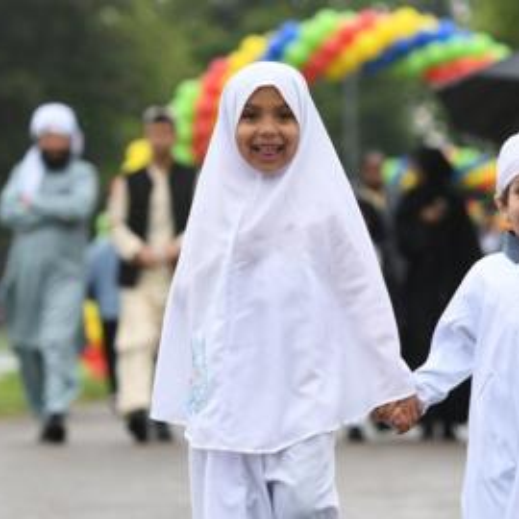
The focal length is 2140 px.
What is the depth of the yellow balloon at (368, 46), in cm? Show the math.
Opposite edges: (367, 32), (367, 60)
Physical size ~ 26.9 cm
Size in the image = 60 - 32 = 28 px
Depth = focal length * physical size / size in the image = 2140 * 26.9 / 28 = 2055.9 cm
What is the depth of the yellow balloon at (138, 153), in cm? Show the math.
Opposite edges: (135, 138), (135, 171)
Physical size ~ 30.7 cm
Size in the image = 171 - 138 = 33 px
Depth = focal length * physical size / size in the image = 2140 * 30.7 / 33 = 1990.8 cm
